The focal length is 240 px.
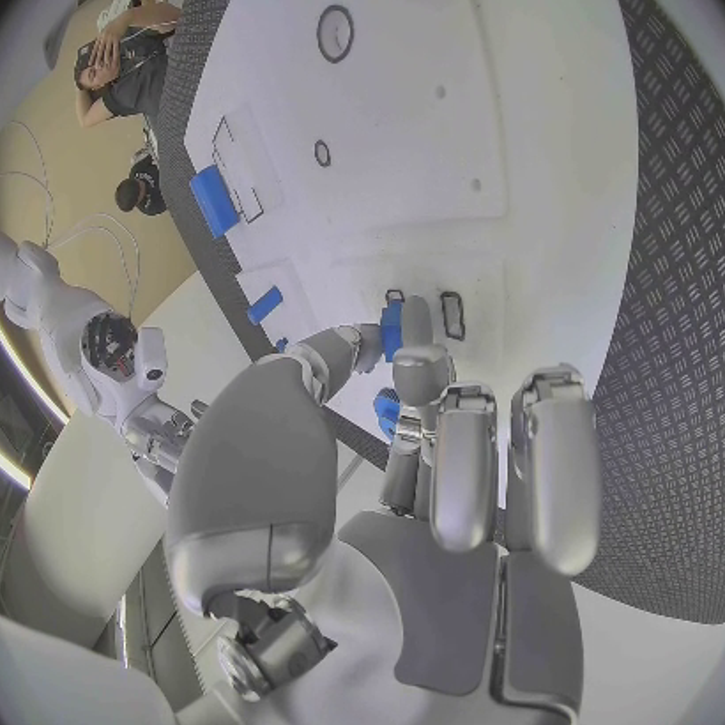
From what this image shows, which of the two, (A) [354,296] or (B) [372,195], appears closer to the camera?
(B) [372,195]

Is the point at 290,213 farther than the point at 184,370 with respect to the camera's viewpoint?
No

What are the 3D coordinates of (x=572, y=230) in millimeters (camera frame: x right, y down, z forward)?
(74, -39, 61)

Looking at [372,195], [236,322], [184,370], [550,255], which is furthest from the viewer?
[184,370]

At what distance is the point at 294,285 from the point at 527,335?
0.186 m

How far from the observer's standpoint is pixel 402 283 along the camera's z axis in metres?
0.130

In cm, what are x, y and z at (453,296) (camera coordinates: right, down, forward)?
(4.4, -2.6, 11.1)

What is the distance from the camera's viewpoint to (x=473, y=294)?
104 mm

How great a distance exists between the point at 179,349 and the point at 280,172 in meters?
1.378

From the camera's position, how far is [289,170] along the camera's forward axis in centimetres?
13.7

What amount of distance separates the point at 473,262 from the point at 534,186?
0.124ft

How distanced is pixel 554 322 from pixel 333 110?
0.128 metres

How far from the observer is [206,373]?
1260mm

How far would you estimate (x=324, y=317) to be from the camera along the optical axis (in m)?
0.217

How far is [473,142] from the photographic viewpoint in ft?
0.219

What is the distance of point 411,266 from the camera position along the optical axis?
120 mm

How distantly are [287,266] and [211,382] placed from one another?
1392 millimetres

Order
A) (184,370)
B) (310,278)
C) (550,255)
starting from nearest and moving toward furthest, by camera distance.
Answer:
1. (550,255)
2. (310,278)
3. (184,370)

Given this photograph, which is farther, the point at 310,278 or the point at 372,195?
the point at 310,278

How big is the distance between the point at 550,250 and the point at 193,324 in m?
1.503

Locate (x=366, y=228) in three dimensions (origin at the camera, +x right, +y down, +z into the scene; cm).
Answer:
(0.2, -5.8, 12.4)

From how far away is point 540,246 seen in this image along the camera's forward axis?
2.86 inches

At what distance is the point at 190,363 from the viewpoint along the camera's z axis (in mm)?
1181
